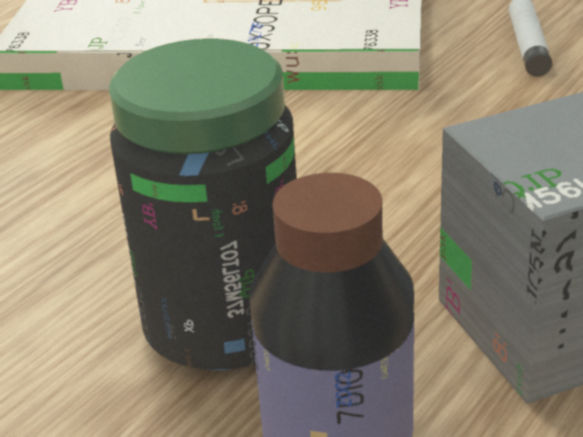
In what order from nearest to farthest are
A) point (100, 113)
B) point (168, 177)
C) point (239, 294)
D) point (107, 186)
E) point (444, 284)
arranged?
point (168, 177) → point (239, 294) → point (444, 284) → point (107, 186) → point (100, 113)

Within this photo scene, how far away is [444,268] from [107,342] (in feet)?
0.422

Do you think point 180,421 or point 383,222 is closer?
point 180,421

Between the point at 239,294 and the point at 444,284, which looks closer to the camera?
the point at 239,294

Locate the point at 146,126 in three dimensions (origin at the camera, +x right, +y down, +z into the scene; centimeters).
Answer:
(-4.5, -2.8, 33.7)

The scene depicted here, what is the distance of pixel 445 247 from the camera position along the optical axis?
39.9cm

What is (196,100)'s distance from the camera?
1.108ft

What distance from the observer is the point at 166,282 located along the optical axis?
368 mm

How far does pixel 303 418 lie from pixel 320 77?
281mm

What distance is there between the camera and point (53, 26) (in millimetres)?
598

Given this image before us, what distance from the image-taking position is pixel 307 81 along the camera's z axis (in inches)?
22.29

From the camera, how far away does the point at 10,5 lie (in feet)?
2.254

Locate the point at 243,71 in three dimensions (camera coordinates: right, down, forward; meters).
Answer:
(-0.015, -0.047, 0.352)

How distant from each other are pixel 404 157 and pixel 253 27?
0.418 feet

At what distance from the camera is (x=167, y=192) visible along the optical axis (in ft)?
1.132

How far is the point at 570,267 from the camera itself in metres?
0.342

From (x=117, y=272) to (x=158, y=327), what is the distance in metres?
0.068

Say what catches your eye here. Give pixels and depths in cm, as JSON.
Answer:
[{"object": "bottle", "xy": [332, 316], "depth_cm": 29.6}]
